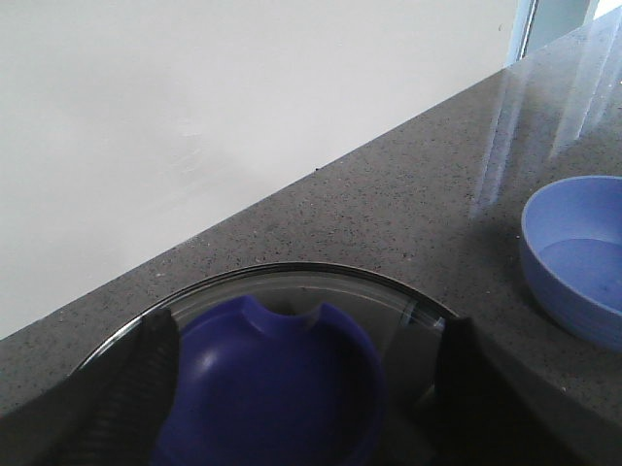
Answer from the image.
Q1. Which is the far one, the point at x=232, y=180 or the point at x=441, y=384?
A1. The point at x=232, y=180.

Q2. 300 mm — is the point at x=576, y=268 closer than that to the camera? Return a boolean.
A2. False

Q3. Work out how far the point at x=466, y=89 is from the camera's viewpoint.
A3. Roughly 658 mm.

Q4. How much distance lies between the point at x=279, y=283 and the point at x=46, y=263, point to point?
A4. Roughly 235 mm.

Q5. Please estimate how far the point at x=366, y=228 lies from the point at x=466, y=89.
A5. Roughly 316 mm.

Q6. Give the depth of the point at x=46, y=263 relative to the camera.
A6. Roughly 363 mm.

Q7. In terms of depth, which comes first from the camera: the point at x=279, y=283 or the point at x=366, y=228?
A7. The point at x=279, y=283.

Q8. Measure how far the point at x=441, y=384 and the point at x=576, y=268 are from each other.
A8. Roughly 333 mm.

